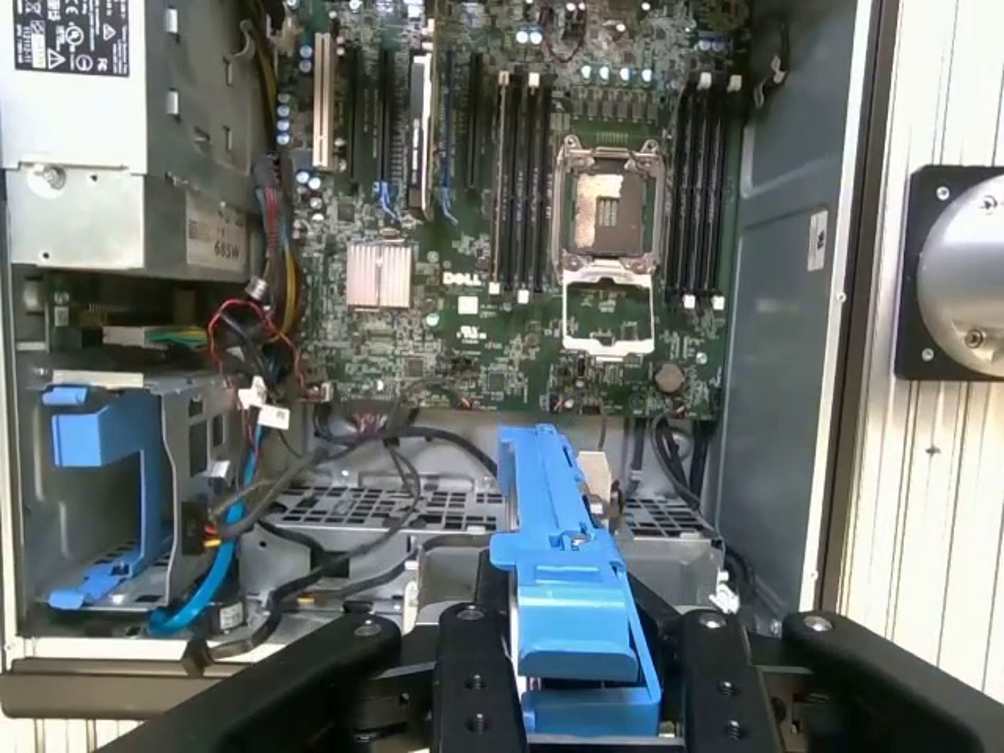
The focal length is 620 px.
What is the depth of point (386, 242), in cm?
43.9
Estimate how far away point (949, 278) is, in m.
0.46
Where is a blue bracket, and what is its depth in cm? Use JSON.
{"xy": [581, 626], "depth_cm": 11.3}
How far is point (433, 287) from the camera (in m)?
0.45
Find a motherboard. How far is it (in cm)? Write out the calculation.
Location: (513, 168)
Endpoints: (293, 193), (734, 210)
Size in the image = sqrt((734 - 293)**2 + (210 - 193)**2) = 441 px
Actual size ~ 31.3 cm
Distance from the camera = focal length * actual size / size in the image = 620 * 31.3 / 441 = 44.0 cm
